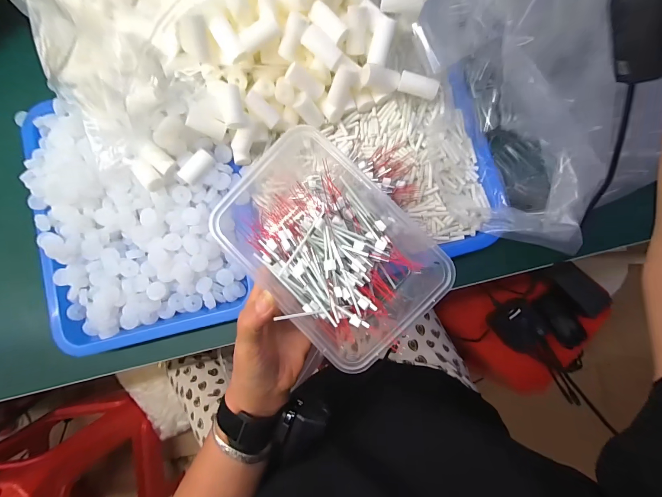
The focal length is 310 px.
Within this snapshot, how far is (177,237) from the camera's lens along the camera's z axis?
1.234ft

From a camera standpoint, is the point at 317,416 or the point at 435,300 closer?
the point at 435,300

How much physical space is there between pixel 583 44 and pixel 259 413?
1.475ft

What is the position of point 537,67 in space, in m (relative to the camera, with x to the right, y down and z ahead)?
(0.209, -0.183, 0.315)

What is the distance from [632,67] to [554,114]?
88 mm

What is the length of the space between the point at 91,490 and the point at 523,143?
1.615 metres

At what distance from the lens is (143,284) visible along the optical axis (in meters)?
0.383

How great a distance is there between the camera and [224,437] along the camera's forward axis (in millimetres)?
284

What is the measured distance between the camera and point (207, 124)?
1.121ft

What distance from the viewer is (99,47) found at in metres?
0.325

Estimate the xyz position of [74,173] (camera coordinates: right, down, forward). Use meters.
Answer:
(-0.303, -0.088, 0.367)

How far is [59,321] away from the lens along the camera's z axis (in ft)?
1.269

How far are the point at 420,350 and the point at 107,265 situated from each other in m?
0.453

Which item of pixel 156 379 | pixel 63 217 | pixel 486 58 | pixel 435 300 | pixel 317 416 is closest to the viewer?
pixel 435 300

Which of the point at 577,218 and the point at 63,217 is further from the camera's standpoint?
the point at 63,217

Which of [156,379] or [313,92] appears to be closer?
[313,92]

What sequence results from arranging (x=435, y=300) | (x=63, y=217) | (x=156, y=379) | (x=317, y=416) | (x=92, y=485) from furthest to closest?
(x=92, y=485) > (x=156, y=379) > (x=63, y=217) > (x=317, y=416) > (x=435, y=300)

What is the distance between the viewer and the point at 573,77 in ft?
0.985

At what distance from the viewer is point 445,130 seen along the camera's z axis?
361 millimetres

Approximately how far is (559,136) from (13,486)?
3.834ft

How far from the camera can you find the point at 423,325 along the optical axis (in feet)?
1.697

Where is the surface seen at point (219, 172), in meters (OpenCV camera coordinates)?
(-0.129, -0.087, 0.360)

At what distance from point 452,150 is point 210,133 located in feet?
0.907
